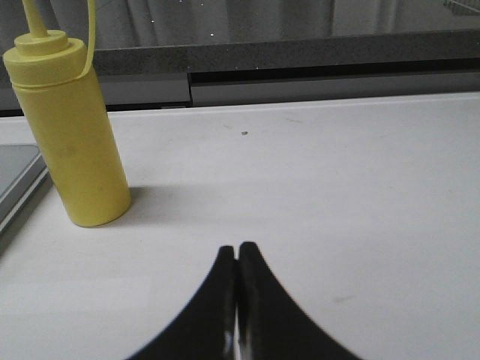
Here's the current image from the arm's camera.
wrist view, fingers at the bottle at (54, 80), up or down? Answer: Up
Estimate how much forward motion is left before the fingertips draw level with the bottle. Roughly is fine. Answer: 18 cm
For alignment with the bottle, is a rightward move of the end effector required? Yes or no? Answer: No
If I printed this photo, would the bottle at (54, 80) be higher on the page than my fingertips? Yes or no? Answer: Yes
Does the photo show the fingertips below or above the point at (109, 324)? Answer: Above
